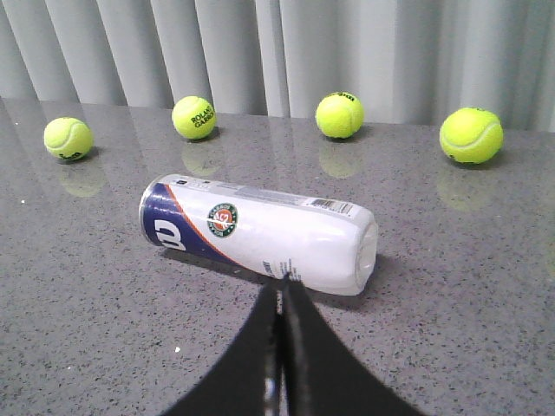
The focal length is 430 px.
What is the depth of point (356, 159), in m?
0.566
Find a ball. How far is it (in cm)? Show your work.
Position in the image: (471, 133)
Opposite edges: (471, 107), (471, 163)
Size in the image = 163 − 107 = 56 px
Real size ≈ 6.4 cm
Depth = focal length × real size ÷ size in the image = 430 × 6.4 ÷ 56 = 49.1 cm
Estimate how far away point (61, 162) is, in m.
0.662
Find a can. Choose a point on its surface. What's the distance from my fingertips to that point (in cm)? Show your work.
Where the fingertips would meet: at (285, 315), depth ≈ 11.7 cm
Can: at (270, 233), depth ≈ 33.0 cm
Forward = object depth − fingertip depth = 33.0 − 11.7 = 21.3 cm
Right of the fingertips ≈ -0.6 cm
Down from the fingertips ≈ -0.4 cm
Total distance = √(forward² + right² + down²) = √(21.3² + (-0.6)² + (-0.4)²) = 21.3 cm
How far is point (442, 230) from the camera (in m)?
0.413
